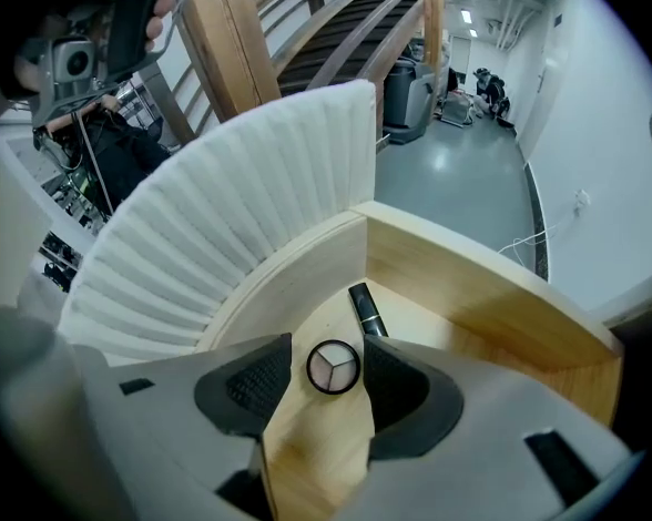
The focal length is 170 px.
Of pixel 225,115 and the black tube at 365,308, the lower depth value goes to the black tube at 365,308.
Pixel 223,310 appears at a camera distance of 9 centimeters.
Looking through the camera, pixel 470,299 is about 10 centimeters away.
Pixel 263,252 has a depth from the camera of 10 centimeters.
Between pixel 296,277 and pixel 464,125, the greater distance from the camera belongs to pixel 464,125.
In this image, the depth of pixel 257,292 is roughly 10 centimeters.
